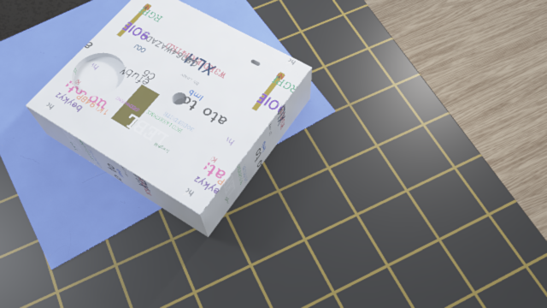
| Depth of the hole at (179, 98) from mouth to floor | 10 millimetres |
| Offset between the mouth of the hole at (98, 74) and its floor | 6 millimetres |
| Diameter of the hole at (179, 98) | 14 millimetres |
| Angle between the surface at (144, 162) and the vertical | 90° |
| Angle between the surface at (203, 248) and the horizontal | 0° |
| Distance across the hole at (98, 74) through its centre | 50 millimetres |
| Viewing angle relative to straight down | 28° |
